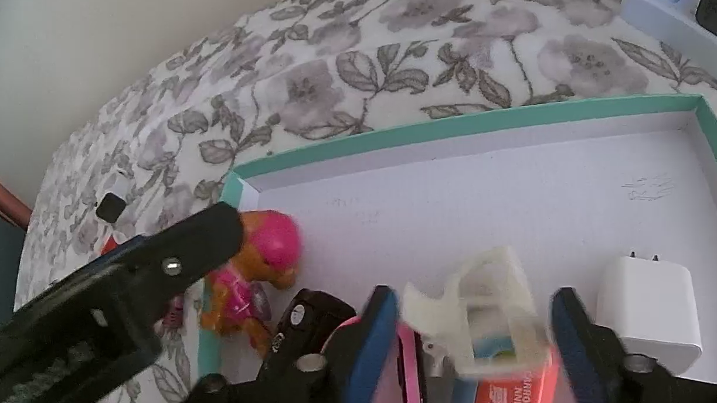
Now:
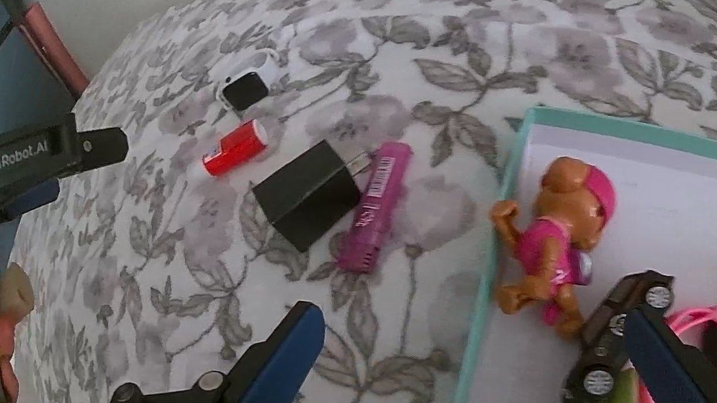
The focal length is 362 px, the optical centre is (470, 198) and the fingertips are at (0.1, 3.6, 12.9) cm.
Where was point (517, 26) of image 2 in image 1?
[260, 83]
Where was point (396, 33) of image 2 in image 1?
[187, 126]
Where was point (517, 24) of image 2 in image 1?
[260, 82]
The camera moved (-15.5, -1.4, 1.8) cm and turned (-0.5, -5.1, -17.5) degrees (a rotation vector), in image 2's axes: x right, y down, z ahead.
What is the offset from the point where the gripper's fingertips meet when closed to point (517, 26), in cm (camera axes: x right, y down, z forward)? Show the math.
Same point in image 1: (260, 83)
Lens distortion: too large to triangulate
Estimated depth ≈ 25.4 cm
Right of the camera ≈ 3.7 cm
Down from the camera ≈ -13.3 cm
From the fingertips = (right, down, depth) − fingertips = (3.7, -13.3, 25.4) − (0.1, 3.6, 12.9) = (3.6, -16.9, 12.5) cm
Between the fingers? no
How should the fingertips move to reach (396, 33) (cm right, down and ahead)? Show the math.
Same point in image 1: (187, 126)
Lens distortion: too large to triangulate
Estimated depth ≈ 27.1 cm
Right of the camera ≈ -6.1 cm
Down from the camera ≈ -13.6 cm
From the fingertips = (right, down, depth) − fingertips = (-6.1, -13.6, 27.1) − (0.1, 3.6, 12.9) = (-6.2, -17.2, 14.2) cm
Between the fingers? no
